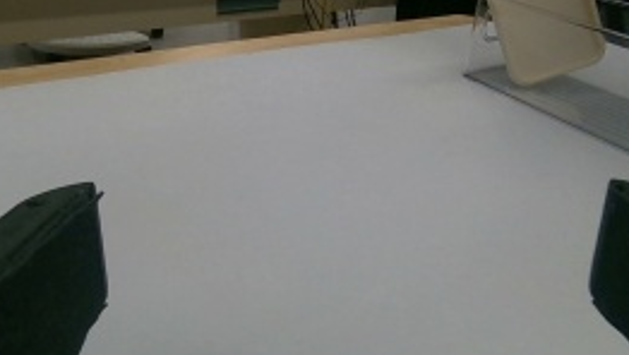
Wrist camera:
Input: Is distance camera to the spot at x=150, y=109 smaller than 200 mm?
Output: no
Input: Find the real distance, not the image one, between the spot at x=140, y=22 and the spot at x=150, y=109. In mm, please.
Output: Straight line: 1197 mm.
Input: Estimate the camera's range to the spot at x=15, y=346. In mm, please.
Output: About 66 mm from the camera.
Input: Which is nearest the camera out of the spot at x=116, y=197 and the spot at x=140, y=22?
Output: The nearer one is the spot at x=116, y=197.
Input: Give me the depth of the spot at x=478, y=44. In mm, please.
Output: The spot at x=478, y=44 sits about 451 mm away.
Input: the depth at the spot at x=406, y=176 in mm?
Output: I'd say 309 mm.
